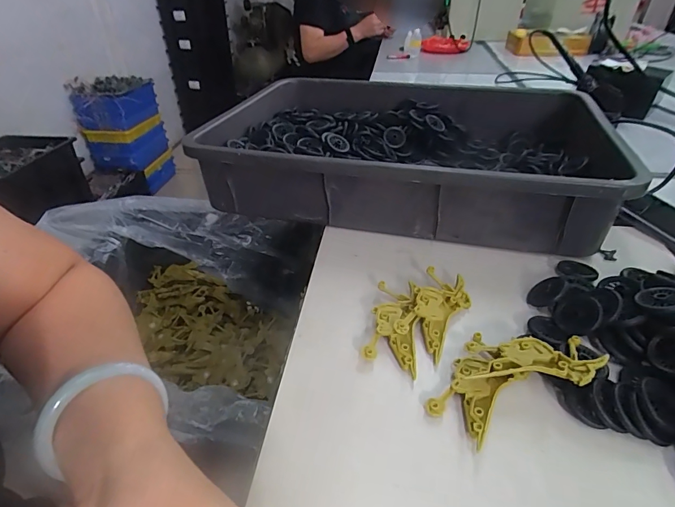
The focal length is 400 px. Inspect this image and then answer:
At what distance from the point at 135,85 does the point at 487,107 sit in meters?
2.001

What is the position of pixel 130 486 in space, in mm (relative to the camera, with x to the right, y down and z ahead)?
(-86, 97, 168)

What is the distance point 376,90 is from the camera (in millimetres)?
695

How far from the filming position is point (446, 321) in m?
0.367

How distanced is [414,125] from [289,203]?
28.4 centimetres

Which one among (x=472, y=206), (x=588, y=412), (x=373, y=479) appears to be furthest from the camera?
(x=472, y=206)

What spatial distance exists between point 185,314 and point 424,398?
0.615m

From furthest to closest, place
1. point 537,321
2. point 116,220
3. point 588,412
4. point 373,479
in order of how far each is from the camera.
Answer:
point 116,220, point 537,321, point 588,412, point 373,479

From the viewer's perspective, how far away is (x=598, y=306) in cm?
33.8

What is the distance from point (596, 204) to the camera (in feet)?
1.273

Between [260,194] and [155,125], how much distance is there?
2.077 meters

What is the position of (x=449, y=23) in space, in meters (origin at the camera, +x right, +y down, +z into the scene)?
(0.406, -0.836, 1.469)

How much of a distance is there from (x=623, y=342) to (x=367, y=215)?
27.3 centimetres

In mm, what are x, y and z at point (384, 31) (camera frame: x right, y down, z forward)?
(197, -925, 1684)

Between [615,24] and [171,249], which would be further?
[615,24]

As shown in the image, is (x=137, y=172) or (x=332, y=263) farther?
(x=137, y=172)

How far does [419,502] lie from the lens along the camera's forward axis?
9.91 inches

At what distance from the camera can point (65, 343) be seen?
0.817 ft

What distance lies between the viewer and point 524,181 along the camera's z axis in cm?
38.8

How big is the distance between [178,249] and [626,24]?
4.878ft

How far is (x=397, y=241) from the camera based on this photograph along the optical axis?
1.604 ft

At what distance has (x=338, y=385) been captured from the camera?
12.75 inches
